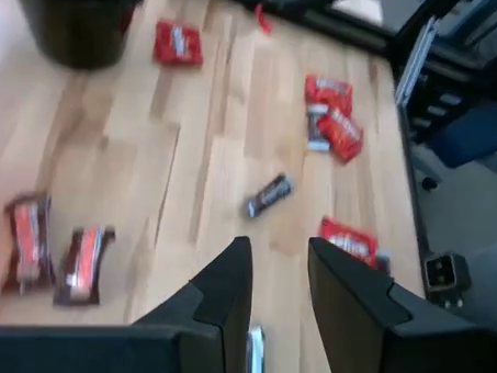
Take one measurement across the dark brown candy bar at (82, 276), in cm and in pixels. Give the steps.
Actual size ≈ 7.4 cm
Opposite edges: (75, 305), (94, 227)
Size in pixels = √((94 − 75)² + (305 − 227)²) = 80 px
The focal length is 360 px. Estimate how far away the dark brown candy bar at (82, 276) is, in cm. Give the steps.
Depth = focal length × actual size ÷ size in pixels = 360 × 7.4 ÷ 80 = 33.3 cm
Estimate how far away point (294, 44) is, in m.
0.612
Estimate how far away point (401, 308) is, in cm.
6.3
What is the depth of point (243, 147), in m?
0.482
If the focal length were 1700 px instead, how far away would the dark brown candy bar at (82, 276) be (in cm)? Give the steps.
Depth = focal length × actual size ÷ size in pixels = 1700 × 7.4 ÷ 80 = 157.2 cm
